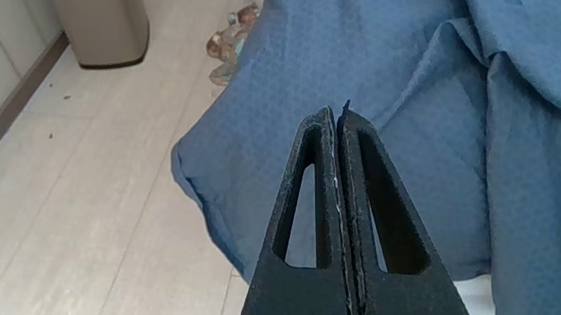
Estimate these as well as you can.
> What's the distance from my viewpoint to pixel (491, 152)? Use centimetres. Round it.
29 cm
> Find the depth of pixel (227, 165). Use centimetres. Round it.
37 cm
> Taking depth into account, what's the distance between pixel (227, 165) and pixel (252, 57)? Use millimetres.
86 mm
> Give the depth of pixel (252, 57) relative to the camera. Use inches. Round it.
14 in
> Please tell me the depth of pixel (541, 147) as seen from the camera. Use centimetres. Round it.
29 cm
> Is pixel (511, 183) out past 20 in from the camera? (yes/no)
No
